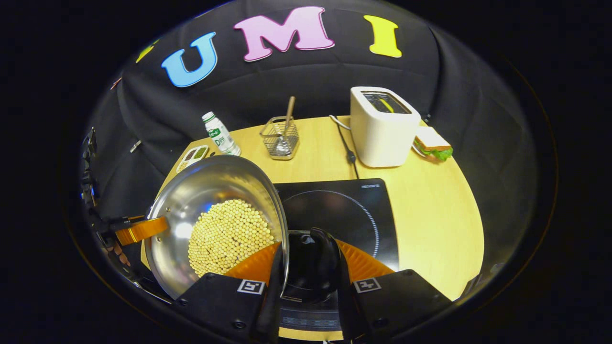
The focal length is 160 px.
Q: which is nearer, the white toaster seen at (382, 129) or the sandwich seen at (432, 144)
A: In the depth comparison of the white toaster seen at (382, 129) and the sandwich seen at (432, 144), the closer one is the white toaster.
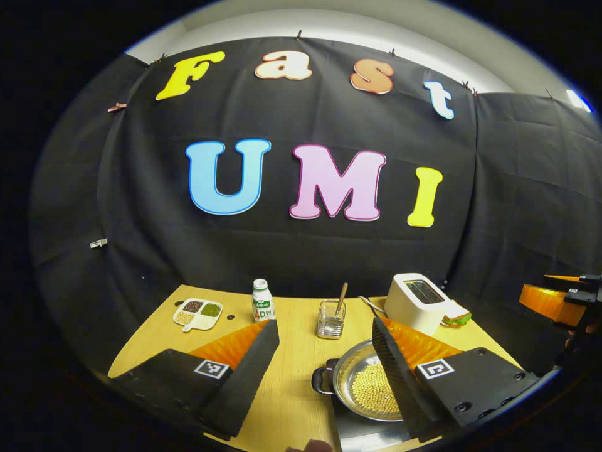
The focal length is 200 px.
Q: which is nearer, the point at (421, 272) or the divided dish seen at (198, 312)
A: In the depth comparison of the point at (421, 272) and the divided dish seen at (198, 312), the closer one is the divided dish seen at (198, 312).
